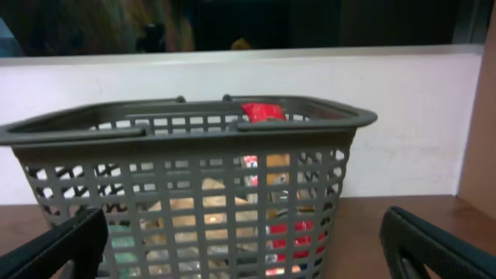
**depth from camera for the red packet at column 263, row 112
Answer in a sentence.**
The distance between the camera and the red packet at column 263, row 112 comes out to 19 in.

**If you want to line up with the red packet at column 263, row 112, is it a left or a right move? Answer in a sentence.**
Compared with the jaws, the red packet at column 263, row 112 is off to the right.

**How much reach is still needed along the approach axis to get level with the container at column 194, row 178? Answer in a sentence.**
The fingertips would draw even with the container at column 194, row 178 after a forward move of 6 in.

**If you want to line up with the container at column 194, row 178, is it a left or a right move? Answer in a sentence.**
Relative to the gripper, the container at column 194, row 178 is on the left.

